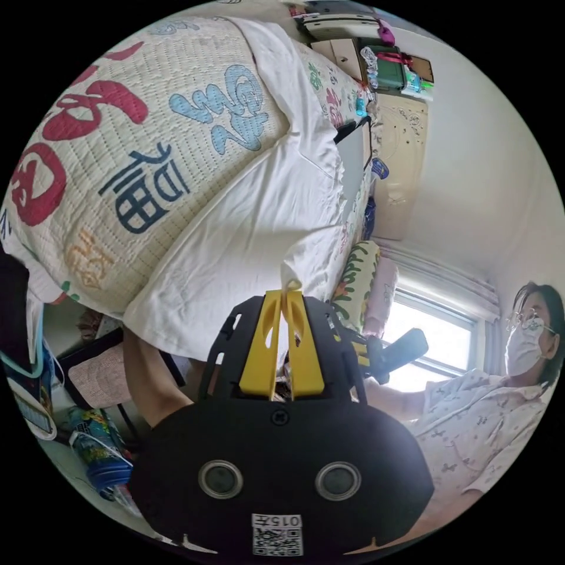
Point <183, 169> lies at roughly 167 millimetres from the camera.
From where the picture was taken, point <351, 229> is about 1397 millimetres away.
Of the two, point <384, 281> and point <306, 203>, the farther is point <384, 281>.
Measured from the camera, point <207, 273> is 261 millimetres away.
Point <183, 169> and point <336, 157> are 663 millimetres apart.
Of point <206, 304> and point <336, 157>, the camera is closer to point <206, 304>.
